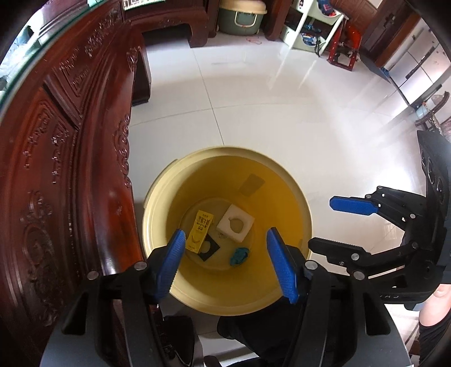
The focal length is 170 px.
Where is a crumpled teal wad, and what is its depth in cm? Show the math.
Position in the image: (239, 255)
Edges: (234, 266), (245, 247)
Size in the image = sqrt((245 - 234)^2 + (266 - 247)^2) = 22 px
Real size ≈ 6.2 cm
Distance = focal length * real size / size in the image = 170 * 6.2 / 22 = 47.9 cm
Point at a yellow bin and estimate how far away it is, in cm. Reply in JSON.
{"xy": [158, 203], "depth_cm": 26.7}
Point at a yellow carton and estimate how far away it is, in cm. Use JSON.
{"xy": [201, 230], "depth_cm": 46.5}
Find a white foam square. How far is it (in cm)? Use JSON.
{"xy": [235, 222], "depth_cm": 48.2}
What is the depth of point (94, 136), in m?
0.177
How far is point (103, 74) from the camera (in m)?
0.198
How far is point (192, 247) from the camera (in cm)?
44.8
